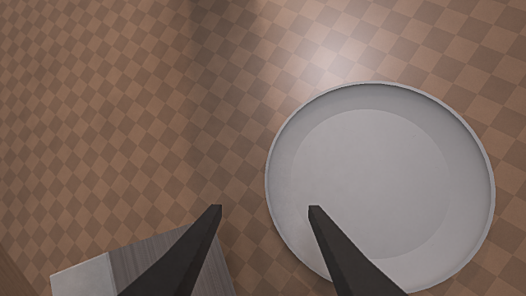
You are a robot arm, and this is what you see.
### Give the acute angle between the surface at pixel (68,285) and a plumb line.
90 deg

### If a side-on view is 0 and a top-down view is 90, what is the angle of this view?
74 deg

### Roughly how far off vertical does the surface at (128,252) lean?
0 deg

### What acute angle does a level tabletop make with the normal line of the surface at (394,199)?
90 deg

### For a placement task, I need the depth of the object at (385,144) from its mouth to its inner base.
9 millimeters

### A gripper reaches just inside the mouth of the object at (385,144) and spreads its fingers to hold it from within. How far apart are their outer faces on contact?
161 millimeters

